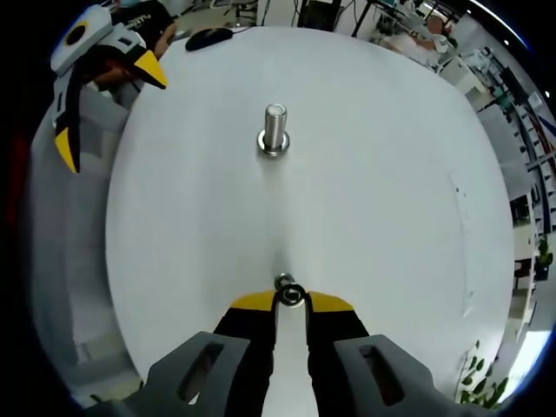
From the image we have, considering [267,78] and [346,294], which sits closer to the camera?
[346,294]

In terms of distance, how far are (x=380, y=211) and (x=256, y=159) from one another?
16.1cm

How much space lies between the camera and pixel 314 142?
21.6 centimetres

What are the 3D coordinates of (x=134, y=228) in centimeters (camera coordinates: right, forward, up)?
(-18.3, 17.0, -1.9)

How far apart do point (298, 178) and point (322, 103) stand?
0.432ft

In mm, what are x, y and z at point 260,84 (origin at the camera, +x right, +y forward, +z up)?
(-37, 230, 195)

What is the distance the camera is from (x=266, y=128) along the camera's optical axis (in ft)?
0.532

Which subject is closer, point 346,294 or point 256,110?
point 346,294

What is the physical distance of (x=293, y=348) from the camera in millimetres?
163

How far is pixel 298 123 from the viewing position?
22.0 centimetres

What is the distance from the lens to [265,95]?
226 mm

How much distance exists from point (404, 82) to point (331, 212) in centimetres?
41.1

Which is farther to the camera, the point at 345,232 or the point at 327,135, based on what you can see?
the point at 327,135

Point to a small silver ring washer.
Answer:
(292, 293)

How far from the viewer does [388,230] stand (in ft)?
0.664

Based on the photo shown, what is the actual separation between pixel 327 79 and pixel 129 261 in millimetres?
399

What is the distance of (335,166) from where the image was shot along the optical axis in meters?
0.212

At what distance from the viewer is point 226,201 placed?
18.9cm
